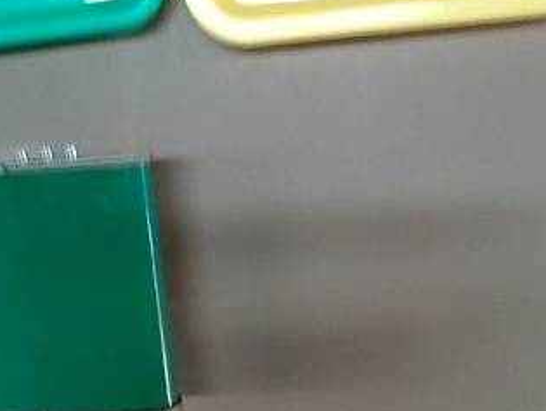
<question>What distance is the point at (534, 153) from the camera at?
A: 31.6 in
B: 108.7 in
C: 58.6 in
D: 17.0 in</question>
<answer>D: 17.0 in</answer>
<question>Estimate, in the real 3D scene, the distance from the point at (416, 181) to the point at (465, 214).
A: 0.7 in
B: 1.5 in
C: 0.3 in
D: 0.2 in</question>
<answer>B: 1.5 in</answer>
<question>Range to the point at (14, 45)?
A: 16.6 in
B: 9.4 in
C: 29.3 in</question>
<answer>A: 16.6 in</answer>
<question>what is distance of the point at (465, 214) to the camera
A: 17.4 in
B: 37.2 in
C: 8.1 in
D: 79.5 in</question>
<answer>A: 17.4 in</answer>
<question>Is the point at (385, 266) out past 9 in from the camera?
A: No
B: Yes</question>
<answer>B: Yes</answer>
